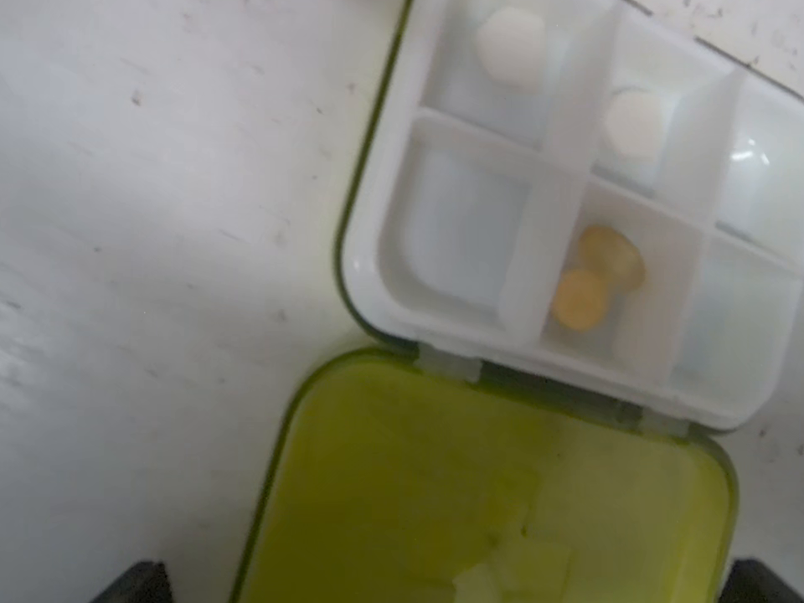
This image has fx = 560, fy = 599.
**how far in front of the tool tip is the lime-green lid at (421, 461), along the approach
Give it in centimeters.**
2.0cm

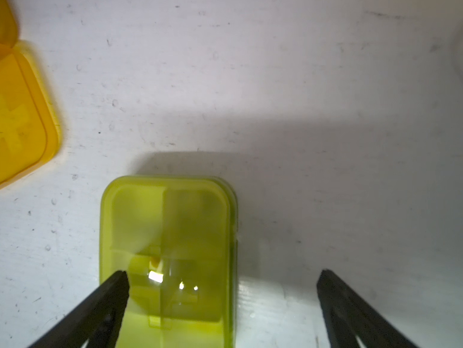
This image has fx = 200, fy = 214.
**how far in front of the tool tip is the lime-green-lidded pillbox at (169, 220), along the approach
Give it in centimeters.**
1.7cm

